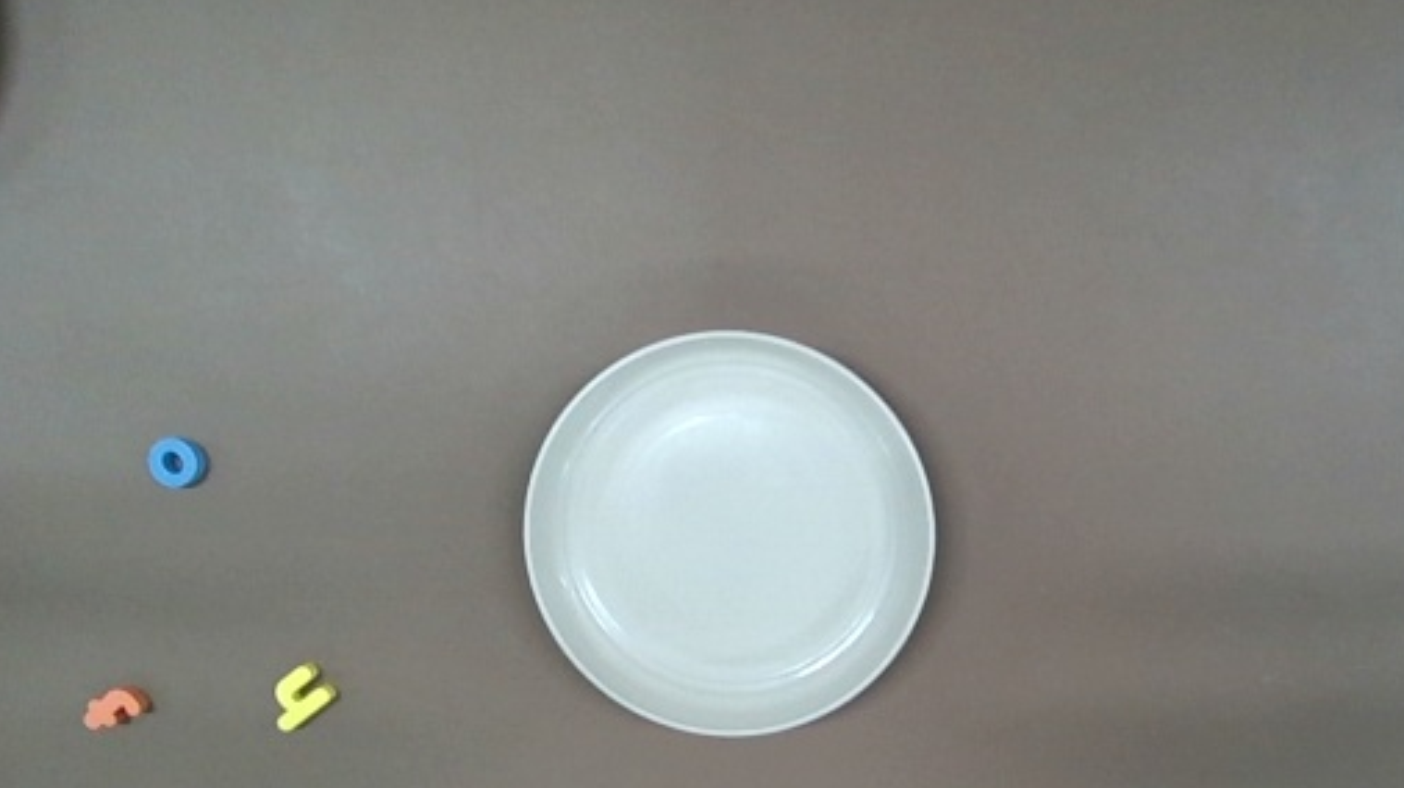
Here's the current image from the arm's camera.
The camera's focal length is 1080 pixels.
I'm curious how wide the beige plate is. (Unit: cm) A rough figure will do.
20 centimeters
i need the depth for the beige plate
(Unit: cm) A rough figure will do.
54 centimeters
